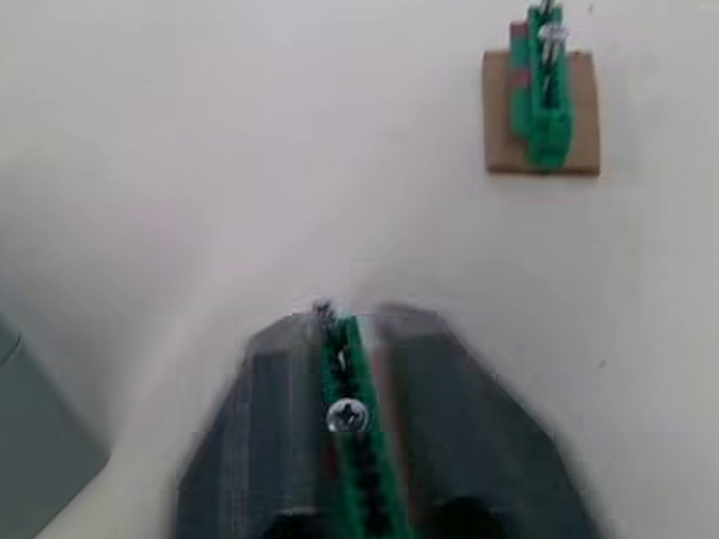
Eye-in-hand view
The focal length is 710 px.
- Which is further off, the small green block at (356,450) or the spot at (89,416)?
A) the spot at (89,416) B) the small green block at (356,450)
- A
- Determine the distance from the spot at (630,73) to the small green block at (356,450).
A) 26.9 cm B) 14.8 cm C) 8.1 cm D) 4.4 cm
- B
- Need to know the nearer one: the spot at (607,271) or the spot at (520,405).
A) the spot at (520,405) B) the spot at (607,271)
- A
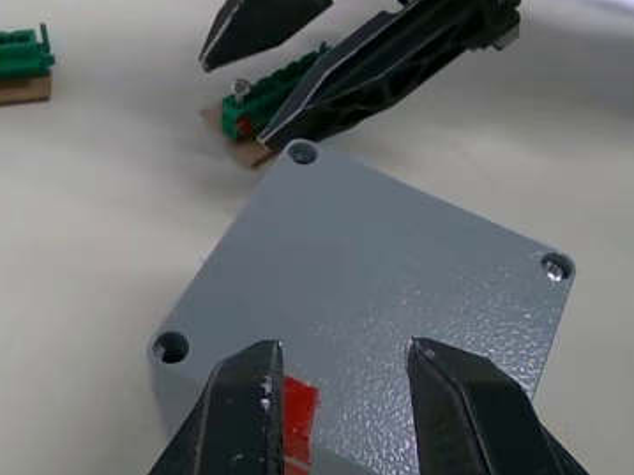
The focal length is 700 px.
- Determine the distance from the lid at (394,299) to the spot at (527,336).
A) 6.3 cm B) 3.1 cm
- B
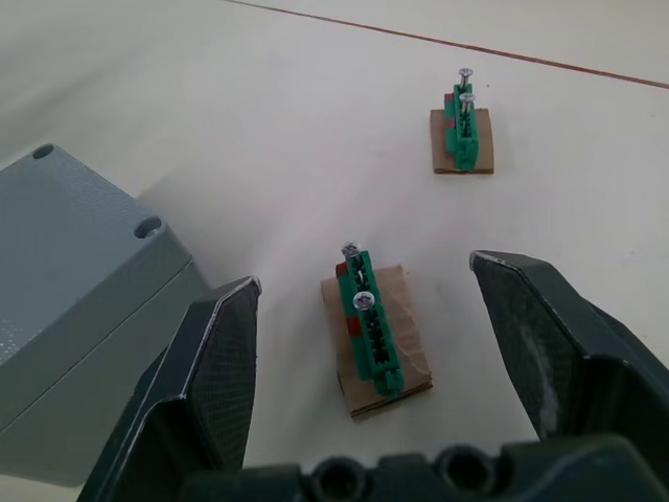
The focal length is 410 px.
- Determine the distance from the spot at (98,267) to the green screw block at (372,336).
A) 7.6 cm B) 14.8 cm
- A
